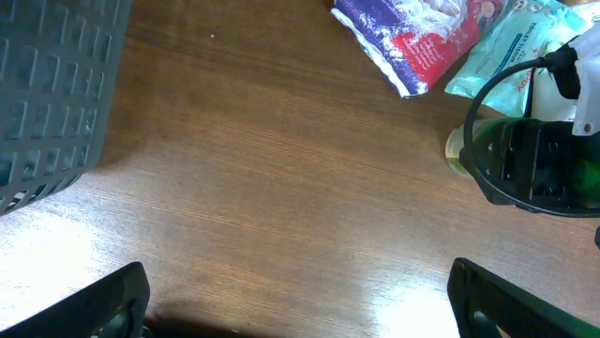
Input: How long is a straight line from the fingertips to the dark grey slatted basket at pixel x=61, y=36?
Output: 0.263 m in a straight line.
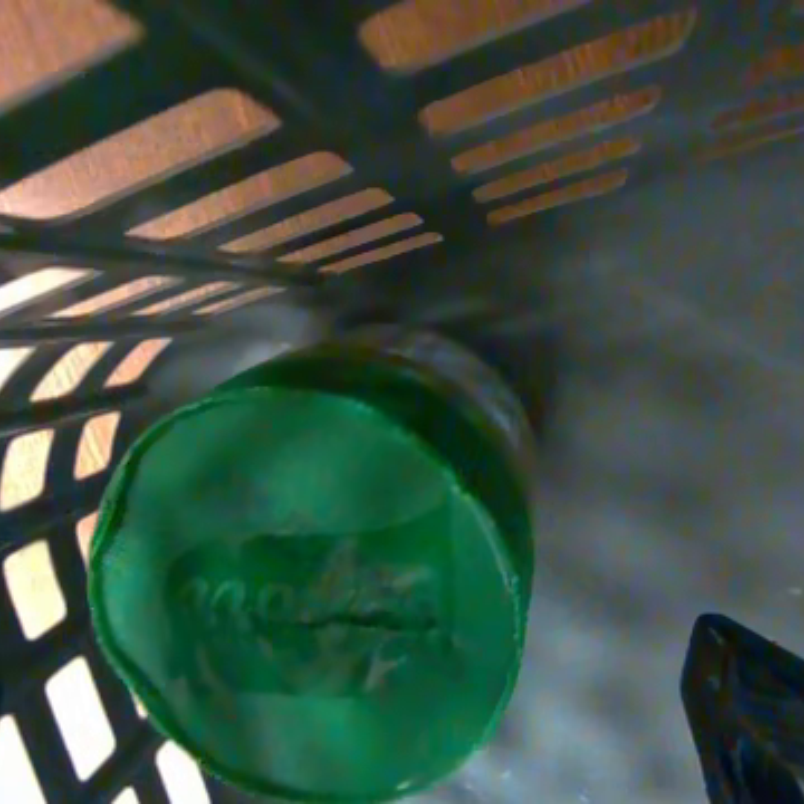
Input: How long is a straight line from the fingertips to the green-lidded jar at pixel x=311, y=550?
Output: 0.016 m in a straight line.
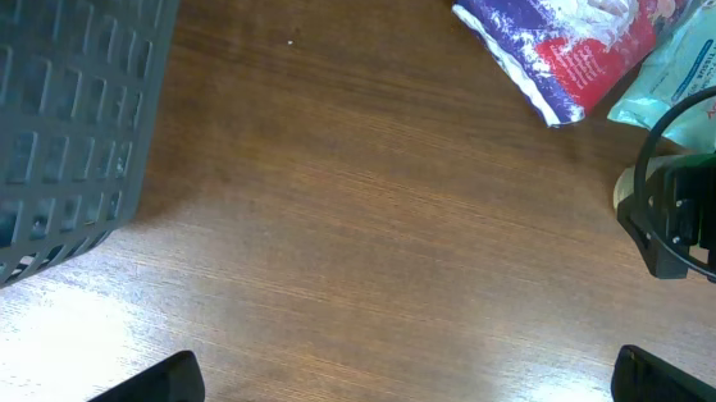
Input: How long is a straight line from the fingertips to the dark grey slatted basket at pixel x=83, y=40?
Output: 0.264 m in a straight line.
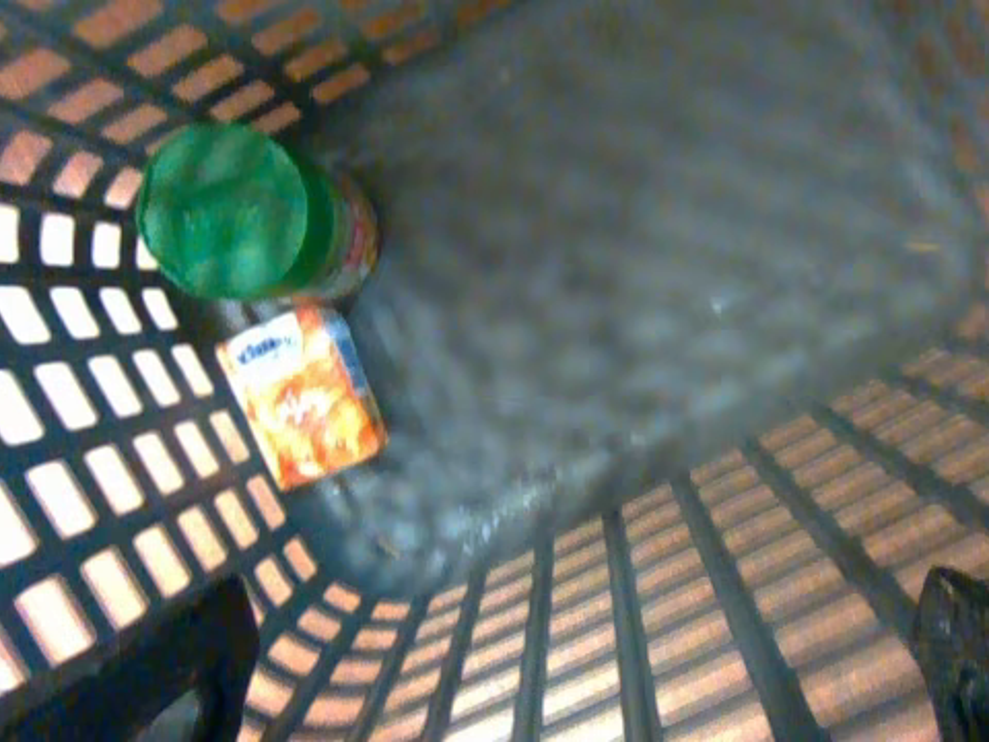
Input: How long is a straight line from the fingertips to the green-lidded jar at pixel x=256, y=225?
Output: 0.212 m in a straight line.
